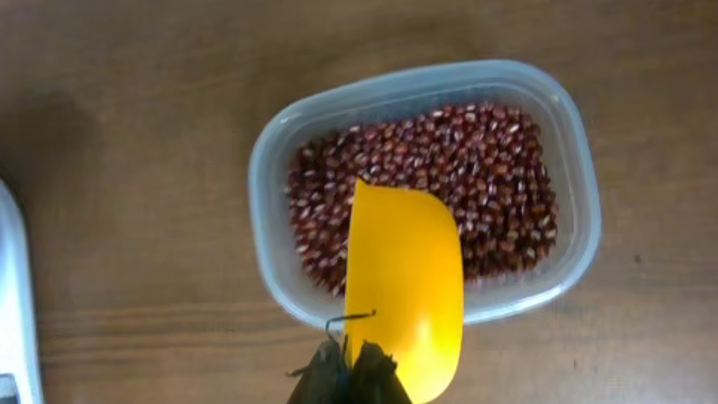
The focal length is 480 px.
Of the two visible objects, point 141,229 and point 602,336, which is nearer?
point 602,336

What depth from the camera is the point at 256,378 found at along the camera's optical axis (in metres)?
0.312

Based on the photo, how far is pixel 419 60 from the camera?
30.7 cm

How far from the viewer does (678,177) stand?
0.277m

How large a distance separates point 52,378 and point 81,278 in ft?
0.236

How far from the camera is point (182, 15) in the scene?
339 mm

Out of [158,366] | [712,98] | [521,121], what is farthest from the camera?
[158,366]

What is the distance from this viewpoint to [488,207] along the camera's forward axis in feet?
0.833

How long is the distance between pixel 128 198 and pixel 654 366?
0.347 m

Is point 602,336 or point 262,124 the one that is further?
point 262,124

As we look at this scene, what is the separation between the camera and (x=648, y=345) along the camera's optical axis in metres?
0.274

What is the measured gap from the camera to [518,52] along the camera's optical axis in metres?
0.296

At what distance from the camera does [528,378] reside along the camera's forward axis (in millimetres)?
284

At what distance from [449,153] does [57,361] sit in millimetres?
304

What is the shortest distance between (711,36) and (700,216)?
106 mm

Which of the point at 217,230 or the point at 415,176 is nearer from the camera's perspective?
the point at 415,176

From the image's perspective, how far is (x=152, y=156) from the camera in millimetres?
334

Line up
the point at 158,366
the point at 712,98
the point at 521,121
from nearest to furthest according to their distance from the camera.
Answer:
the point at 521,121, the point at 712,98, the point at 158,366

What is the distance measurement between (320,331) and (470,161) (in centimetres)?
14.3

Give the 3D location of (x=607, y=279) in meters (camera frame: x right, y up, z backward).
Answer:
(0.143, -0.045, -0.280)

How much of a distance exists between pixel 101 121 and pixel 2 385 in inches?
7.44

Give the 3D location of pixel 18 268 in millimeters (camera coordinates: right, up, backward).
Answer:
(-232, -45, -326)

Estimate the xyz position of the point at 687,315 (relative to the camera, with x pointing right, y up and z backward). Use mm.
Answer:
(185, -64, -272)
